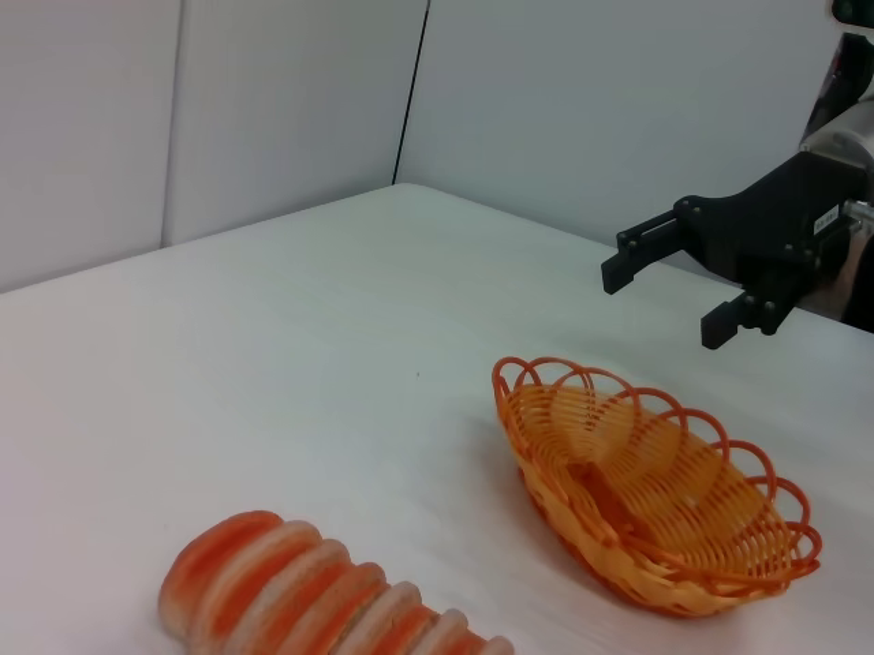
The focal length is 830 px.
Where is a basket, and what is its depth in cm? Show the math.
Location: (650, 504)
Endpoints: (495, 390), (786, 587)
Span in the image = √((786 - 495)² + (587 - 390)²) = 351 px
Physical span ≈ 15.8 cm
Depth = focal length × physical span / span in the image = 830 × 15.8 / 351 = 37.4 cm
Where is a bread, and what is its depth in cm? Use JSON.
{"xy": [260, 586], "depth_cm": 25.6}
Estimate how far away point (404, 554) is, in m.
0.34
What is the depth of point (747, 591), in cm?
31.6
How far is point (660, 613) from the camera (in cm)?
34.3
